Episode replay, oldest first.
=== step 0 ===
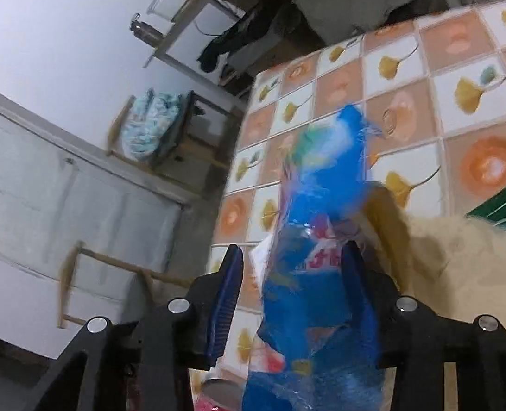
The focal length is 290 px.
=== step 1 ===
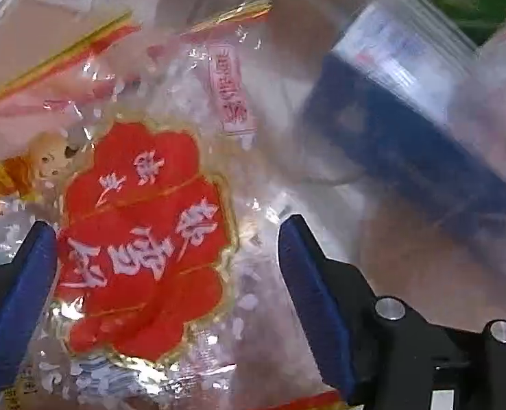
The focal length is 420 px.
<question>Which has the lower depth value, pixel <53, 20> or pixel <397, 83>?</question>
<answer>Pixel <397, 83>.</answer>
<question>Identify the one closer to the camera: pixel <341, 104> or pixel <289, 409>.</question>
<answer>Pixel <289, 409>.</answer>
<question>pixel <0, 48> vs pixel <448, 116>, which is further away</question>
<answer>Pixel <0, 48>.</answer>
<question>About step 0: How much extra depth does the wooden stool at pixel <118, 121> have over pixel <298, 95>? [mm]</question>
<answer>1027 millimeters.</answer>
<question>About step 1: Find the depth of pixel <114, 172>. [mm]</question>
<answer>124 millimeters.</answer>
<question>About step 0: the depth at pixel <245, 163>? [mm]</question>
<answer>543 millimeters.</answer>
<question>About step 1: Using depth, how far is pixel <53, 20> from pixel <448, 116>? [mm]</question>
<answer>189 millimeters.</answer>
